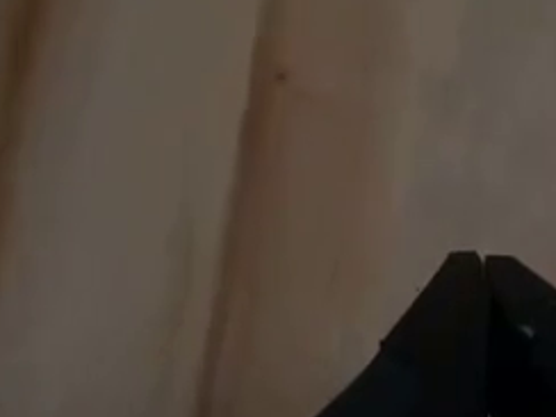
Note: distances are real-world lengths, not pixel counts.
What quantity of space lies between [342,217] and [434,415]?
6.02 inches

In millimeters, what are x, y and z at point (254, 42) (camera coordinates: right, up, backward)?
(-7, 51, -231)

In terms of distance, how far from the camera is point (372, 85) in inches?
8.58

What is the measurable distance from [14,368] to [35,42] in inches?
3.95

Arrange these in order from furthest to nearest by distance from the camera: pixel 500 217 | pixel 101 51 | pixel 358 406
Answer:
pixel 101 51, pixel 500 217, pixel 358 406

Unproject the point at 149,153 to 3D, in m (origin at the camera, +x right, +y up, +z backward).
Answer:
(-0.037, 0.017, -0.232)

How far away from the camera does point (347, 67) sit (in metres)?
0.22

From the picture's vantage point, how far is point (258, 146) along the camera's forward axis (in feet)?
0.73

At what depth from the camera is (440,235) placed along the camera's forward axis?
0.20 m

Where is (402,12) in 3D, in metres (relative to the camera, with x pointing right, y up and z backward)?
(0.038, 0.060, -0.220)

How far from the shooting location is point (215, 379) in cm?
21.3

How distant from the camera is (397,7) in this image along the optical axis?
22.1cm

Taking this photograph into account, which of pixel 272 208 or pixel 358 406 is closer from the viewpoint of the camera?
pixel 358 406

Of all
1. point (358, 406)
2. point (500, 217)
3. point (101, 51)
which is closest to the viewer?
point (358, 406)

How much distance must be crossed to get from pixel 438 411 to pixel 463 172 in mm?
152

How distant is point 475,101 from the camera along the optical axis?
0.21 m

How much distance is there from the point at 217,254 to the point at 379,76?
70 mm

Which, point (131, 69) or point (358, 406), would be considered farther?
point (131, 69)

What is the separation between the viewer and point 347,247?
211mm

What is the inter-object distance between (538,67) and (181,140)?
0.11 metres

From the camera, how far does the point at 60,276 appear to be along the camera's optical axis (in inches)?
9.12
